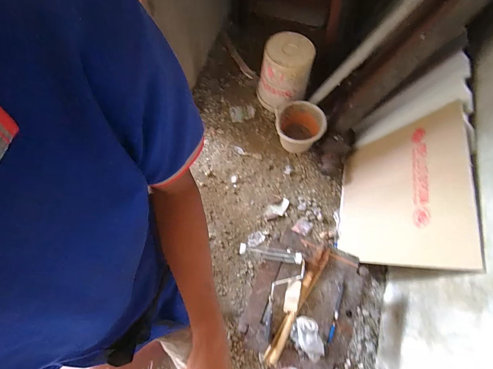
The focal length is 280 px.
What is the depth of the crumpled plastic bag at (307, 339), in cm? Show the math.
Edges: (300, 316), (315, 362)
Actual span ≈ 17.5 cm
Span in pixels = sqrt((315 - 300)^2 + (362 - 316)^2) = 48 px
Depth = focal length * actual span / span in pixels = 280 * 17.5 / 48 = 102.1 cm
